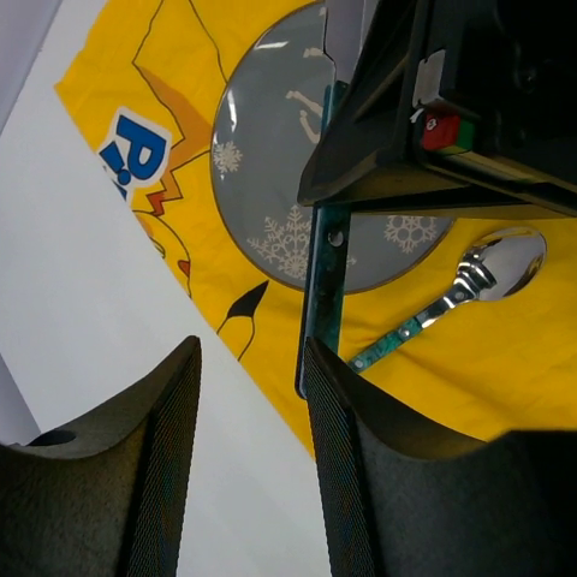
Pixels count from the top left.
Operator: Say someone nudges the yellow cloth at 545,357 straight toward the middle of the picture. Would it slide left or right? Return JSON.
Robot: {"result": "left"}
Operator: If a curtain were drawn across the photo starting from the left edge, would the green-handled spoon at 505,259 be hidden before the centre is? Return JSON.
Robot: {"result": "no"}
